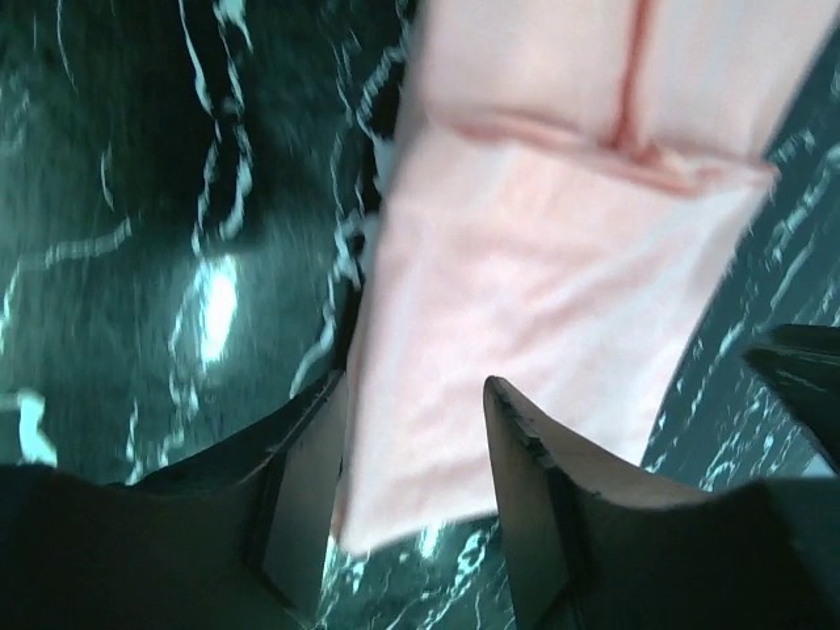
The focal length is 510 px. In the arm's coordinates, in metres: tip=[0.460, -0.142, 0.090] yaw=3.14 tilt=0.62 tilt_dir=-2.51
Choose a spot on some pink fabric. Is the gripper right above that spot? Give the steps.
Pink fabric: at (582, 180)
Where the gripper would land: (328, 290)
Error right in the picture ≈ 0.116 m
Error up in the picture ≈ 0.033 m
Picture right, in the arm's axes = (cos(yaw), sin(yaw)) = (cos(3.14), sin(3.14)) = (-1.000, 0.002)
Picture up, in the arm's axes = (-sin(yaw), cos(yaw)) = (-0.002, -1.000)
Move = error right * picture right + error up * picture up = 0.116 * (-1.000, 0.002) + 0.033 * (-0.002, -1.000) = (-0.116, -0.033) m
Target = tip + move = (0.460, -0.142) + (-0.116, -0.033) = (0.344, -0.175) m
Length of the move = sqrt((-0.116)^2 + (-0.033)^2) = 0.121 m
Lined up (within 0.02 m)? 0.121 >= 0.02, so no
